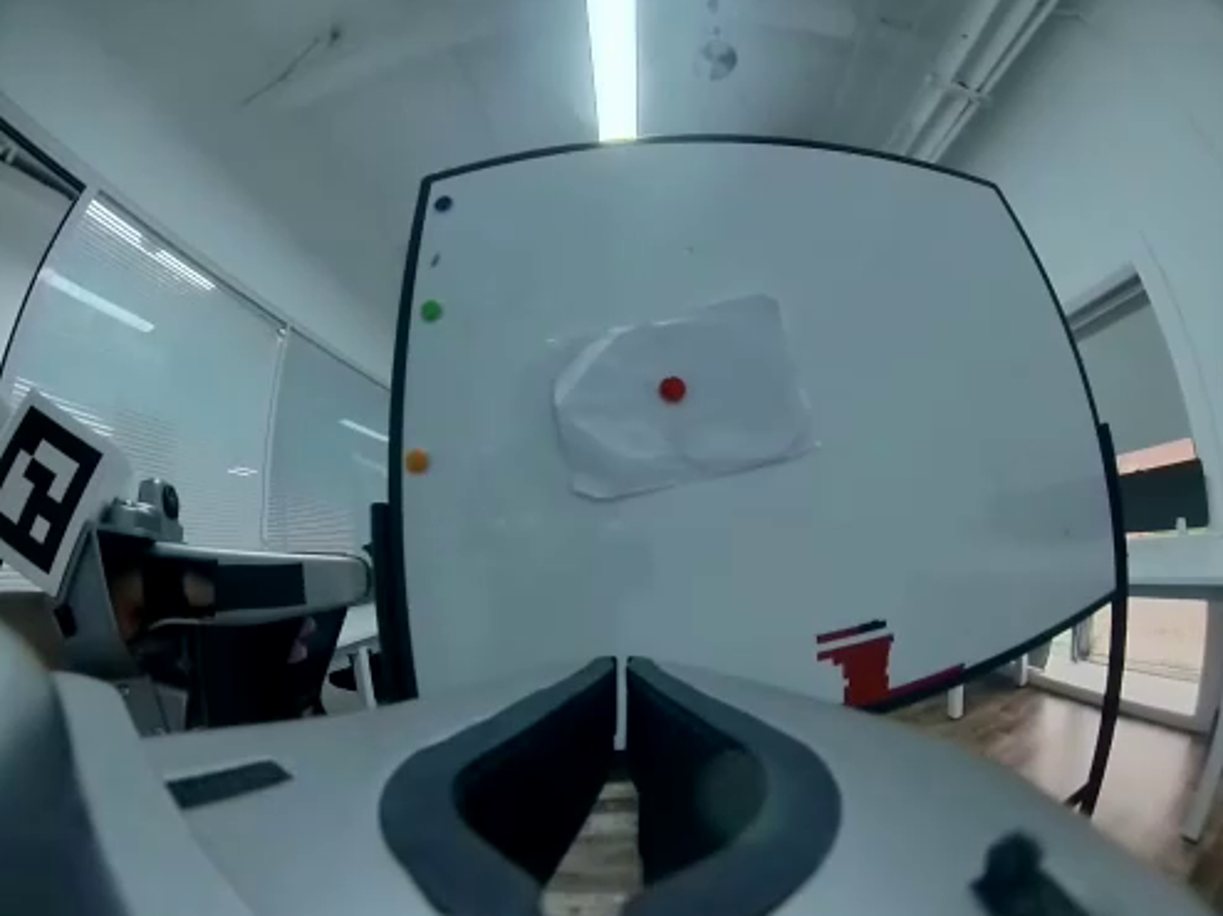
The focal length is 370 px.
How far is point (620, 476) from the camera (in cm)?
41.6
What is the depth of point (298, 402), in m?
1.757
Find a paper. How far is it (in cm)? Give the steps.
Position in the image: (731, 414)
Endpoints: (558, 429), (794, 371)
Size in the image = √((794 - 558)² + (429 - 371)²) = 243 px
True size ≈ 29.6 cm
Distance from the camera = focal length × true size / size in the image = 370 × 29.6 / 243 = 45.1 cm
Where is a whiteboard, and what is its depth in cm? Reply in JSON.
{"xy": [942, 533], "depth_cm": 39.0}
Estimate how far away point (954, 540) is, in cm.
38.8
